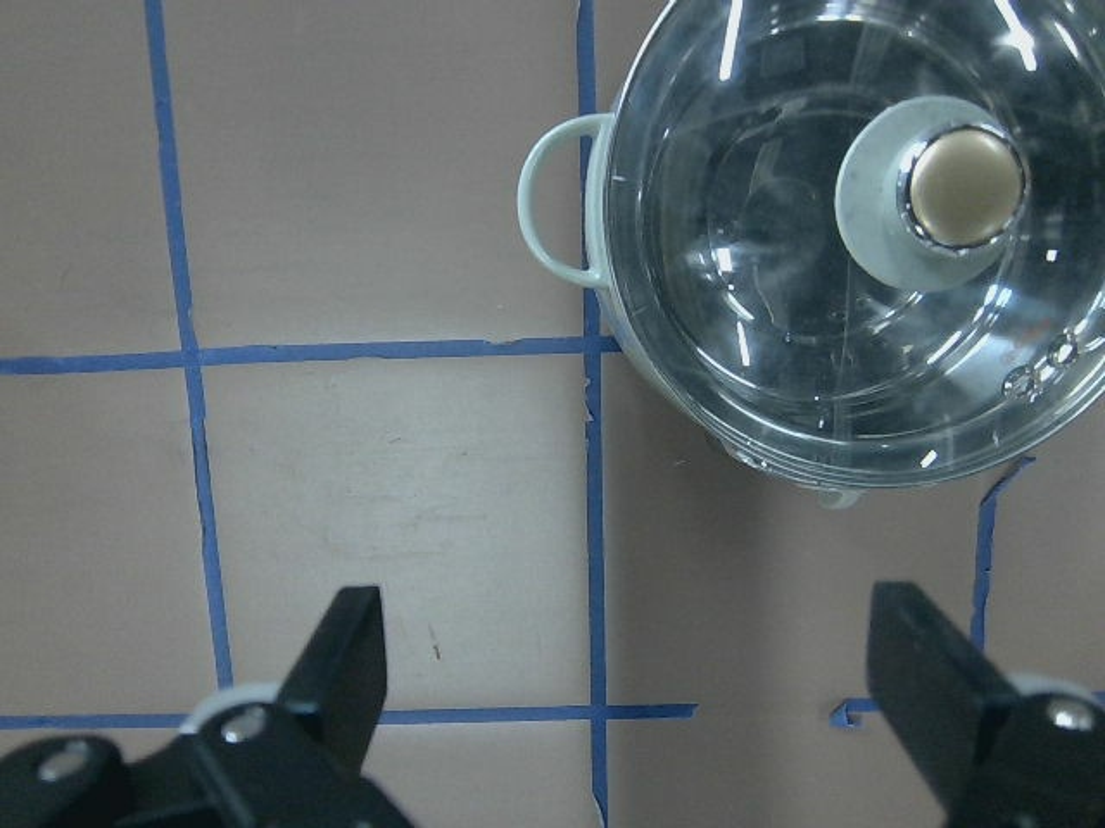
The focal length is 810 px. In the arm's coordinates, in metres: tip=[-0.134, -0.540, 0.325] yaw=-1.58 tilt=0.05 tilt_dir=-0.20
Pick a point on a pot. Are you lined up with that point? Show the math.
Pot: pixel (846, 197)
Where the gripper would land: (593, 393)
Gap right in the image: about 0.090 m
Gap up in the image: about 0.094 m
Image right, in the arm's axes = (cos(yaw), sin(yaw)) = (cos(-1.58), sin(-1.58)) = (-0.009, -1.000)
Image up, in the arm's axes = (-sin(yaw), cos(yaw)) = (1.000, -0.009)
Move = gap right * image right + gap up * image up = 0.090 * (-0.009, -1.000) + 0.094 * (1.000, -0.009) = (0.093, -0.091) m
Goal = tip + move = (-0.134, -0.540) + (0.093, -0.091) = (-0.041, -0.631) m
Length of the move = sqrt(0.093^2 + (-0.091)^2) = 0.130 m
Lined up (within 0.02 m)? 0.130 >= 0.02, so no
